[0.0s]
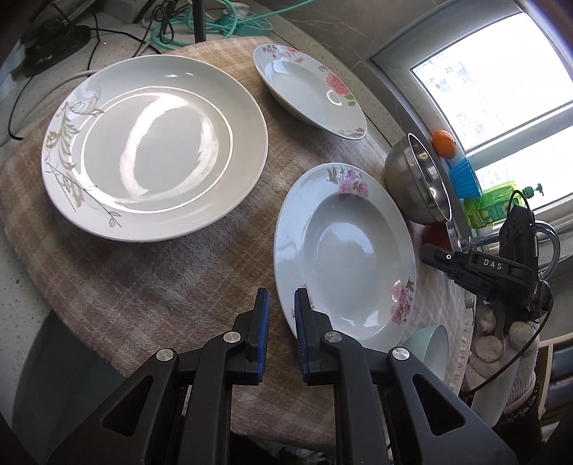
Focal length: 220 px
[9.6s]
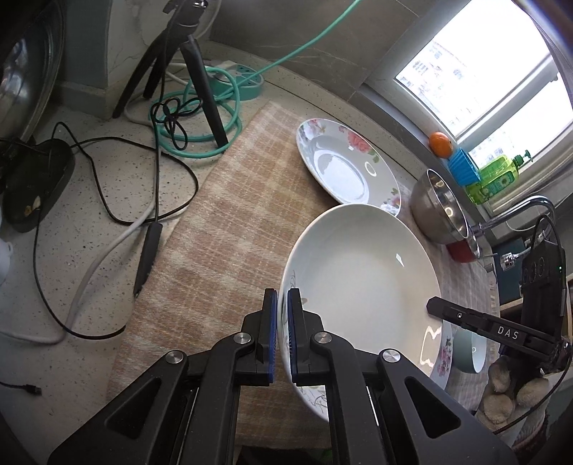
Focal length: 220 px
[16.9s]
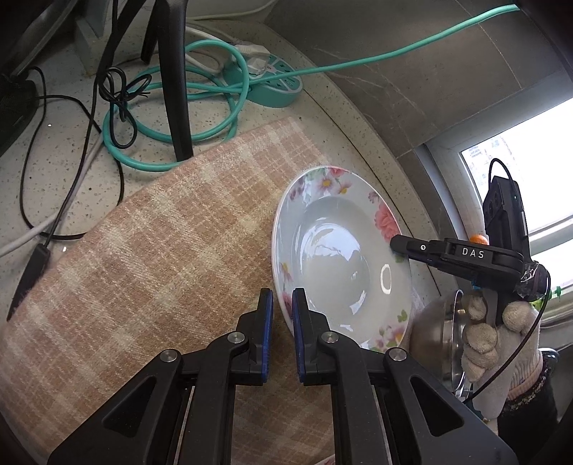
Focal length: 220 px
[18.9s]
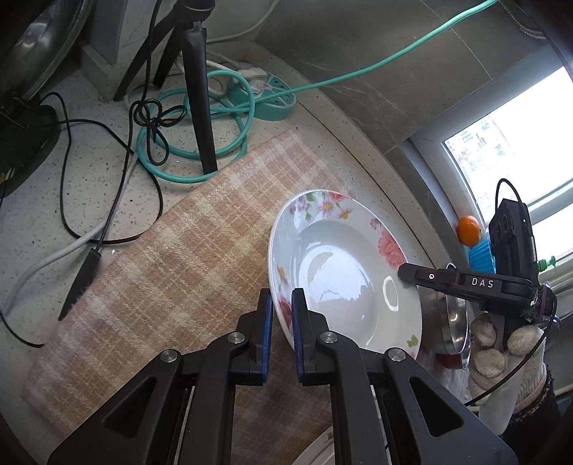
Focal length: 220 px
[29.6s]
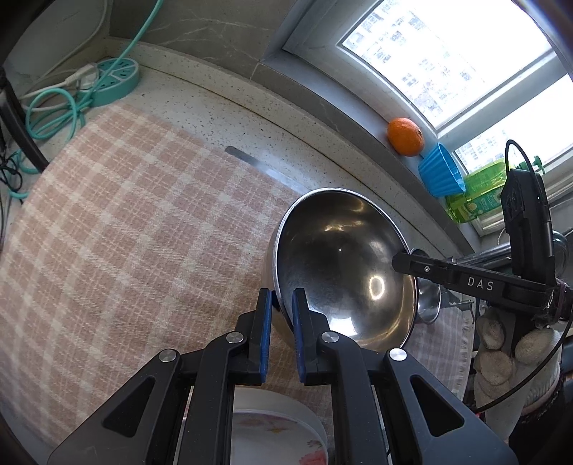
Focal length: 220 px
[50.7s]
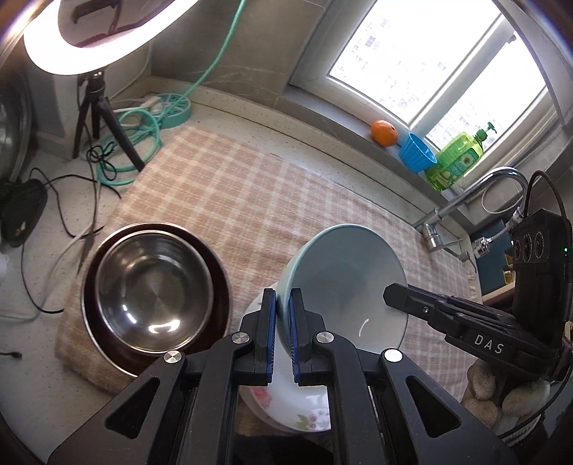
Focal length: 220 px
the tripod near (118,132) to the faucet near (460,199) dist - 65.6 cm
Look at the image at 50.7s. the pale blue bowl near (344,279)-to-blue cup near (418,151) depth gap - 28.9 cm
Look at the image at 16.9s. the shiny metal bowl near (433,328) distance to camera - 20.1 cm
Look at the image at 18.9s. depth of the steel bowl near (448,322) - 20.7 cm
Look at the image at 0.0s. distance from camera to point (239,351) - 7.5 cm
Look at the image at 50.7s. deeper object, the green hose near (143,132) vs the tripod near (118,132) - the green hose
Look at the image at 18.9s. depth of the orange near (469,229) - 36.7 cm
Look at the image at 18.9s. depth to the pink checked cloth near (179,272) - 15.3 cm
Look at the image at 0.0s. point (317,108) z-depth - 26.7 cm
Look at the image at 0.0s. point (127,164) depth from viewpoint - 12.8 cm
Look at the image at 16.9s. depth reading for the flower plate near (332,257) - 19.2 cm
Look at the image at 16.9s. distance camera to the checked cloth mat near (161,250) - 12.2 cm
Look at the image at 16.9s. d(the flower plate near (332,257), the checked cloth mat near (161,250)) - 13.9 cm
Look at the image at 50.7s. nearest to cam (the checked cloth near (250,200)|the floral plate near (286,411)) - the floral plate
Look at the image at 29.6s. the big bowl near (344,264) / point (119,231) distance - 21.2 cm
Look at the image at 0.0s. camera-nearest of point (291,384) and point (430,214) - point (291,384)
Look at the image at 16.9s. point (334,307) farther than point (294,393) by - 3.6 cm
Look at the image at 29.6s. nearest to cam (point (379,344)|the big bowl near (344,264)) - point (379,344)
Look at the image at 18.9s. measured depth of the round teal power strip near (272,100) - 28.7 cm
